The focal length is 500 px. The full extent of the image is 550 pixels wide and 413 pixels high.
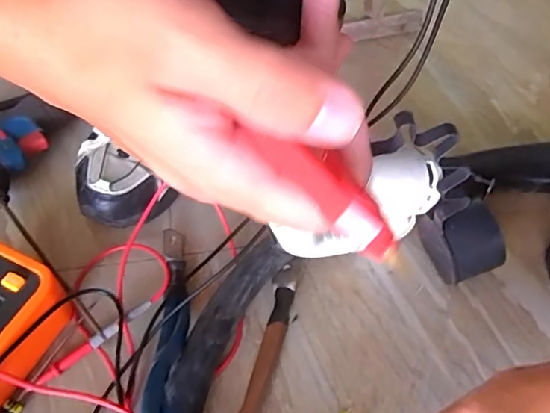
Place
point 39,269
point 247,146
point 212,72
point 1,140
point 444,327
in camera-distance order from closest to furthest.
point 212,72 < point 247,146 < point 39,269 < point 444,327 < point 1,140

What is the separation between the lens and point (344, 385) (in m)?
0.42

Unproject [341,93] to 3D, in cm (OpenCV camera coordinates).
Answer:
(2.0, -3.3, 14.4)

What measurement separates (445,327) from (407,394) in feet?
0.23

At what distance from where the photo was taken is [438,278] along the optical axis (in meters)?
0.48

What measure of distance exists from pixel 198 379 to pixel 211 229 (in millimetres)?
156

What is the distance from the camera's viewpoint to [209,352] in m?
0.40

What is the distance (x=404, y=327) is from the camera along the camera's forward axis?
45.2 centimetres

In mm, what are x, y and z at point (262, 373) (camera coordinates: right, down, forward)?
(-9, 127, 402)

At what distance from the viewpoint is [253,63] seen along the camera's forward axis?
137mm

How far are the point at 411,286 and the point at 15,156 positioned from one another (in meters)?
0.41

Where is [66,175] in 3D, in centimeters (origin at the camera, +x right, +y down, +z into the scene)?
(-22.5, -3.5, 54.6)

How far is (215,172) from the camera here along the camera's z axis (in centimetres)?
15.8

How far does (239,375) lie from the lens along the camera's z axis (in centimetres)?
42.5

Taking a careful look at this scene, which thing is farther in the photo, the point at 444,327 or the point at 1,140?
the point at 1,140

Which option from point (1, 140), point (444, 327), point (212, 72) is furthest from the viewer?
point (1, 140)

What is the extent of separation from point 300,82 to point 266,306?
1.121 feet

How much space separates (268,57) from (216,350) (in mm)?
312

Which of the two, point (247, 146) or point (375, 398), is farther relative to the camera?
point (375, 398)

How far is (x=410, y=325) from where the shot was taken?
453mm

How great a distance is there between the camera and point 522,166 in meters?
0.53

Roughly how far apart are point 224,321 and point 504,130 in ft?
1.36

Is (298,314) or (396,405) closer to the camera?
(396,405)
